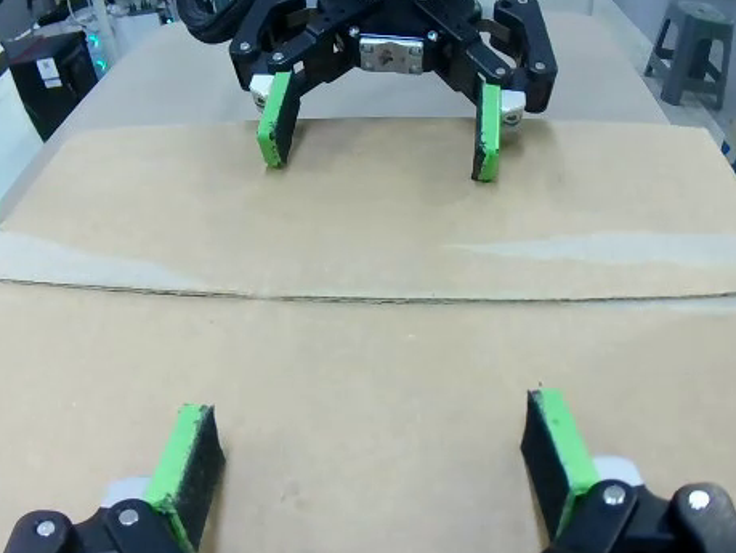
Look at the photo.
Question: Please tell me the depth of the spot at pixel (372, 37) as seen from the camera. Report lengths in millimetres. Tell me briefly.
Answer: The depth of the spot at pixel (372, 37) is 259 millimeters.

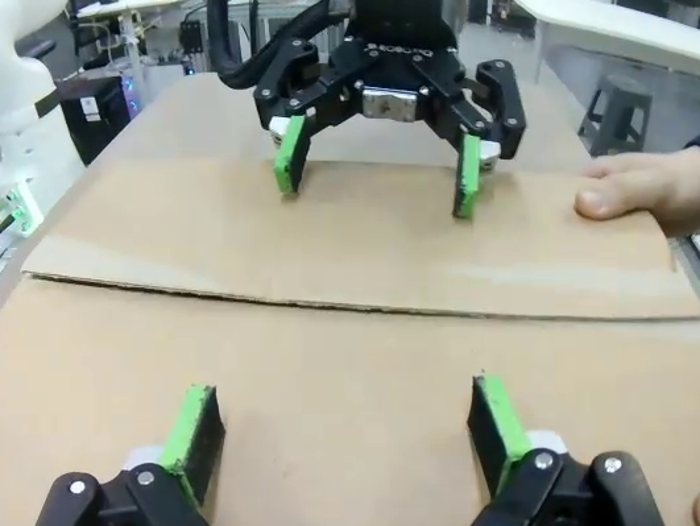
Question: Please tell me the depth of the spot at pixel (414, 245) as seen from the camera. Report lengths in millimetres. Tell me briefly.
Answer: The depth of the spot at pixel (414, 245) is 231 millimeters.

